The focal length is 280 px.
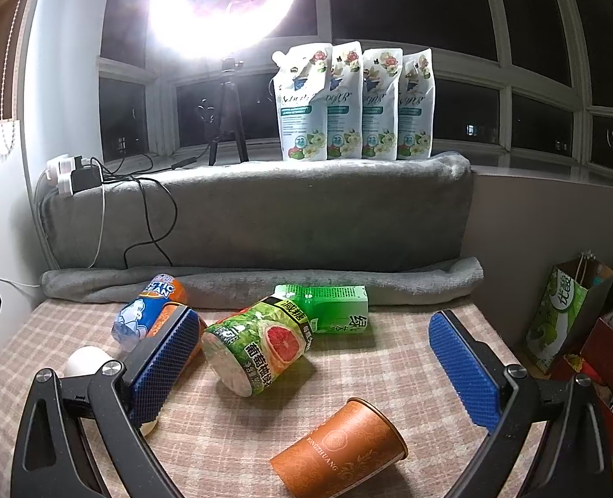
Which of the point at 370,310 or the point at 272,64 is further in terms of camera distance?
the point at 272,64

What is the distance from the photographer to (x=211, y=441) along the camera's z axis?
0.685 ft

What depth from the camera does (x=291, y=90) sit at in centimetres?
44.3

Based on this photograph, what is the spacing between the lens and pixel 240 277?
0.399 metres

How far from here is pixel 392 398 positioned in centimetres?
25.0

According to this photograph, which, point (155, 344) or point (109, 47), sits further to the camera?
point (109, 47)

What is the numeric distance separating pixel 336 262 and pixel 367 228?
0.229 feet

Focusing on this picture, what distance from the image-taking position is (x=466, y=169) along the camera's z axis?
1.187 feet

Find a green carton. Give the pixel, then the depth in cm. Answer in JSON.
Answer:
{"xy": [328, 312], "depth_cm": 32.3}

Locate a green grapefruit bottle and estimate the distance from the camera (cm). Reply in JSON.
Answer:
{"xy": [256, 352], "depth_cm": 23.8}

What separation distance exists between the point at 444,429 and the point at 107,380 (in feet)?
0.893

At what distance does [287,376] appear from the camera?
29.1 centimetres

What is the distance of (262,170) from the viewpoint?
379 millimetres

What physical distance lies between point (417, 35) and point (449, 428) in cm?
132.6

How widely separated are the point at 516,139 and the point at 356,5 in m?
0.995

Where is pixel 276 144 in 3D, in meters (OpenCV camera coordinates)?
(-0.126, -0.429, 1.083)

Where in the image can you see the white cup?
[84,361]

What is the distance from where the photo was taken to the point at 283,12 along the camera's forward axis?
35.0 cm

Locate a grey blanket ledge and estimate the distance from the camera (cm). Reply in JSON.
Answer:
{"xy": [265, 216], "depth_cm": 39.6}

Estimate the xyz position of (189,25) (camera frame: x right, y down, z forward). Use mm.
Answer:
(-213, -394, 343)

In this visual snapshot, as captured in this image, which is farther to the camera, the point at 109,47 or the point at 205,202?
the point at 109,47
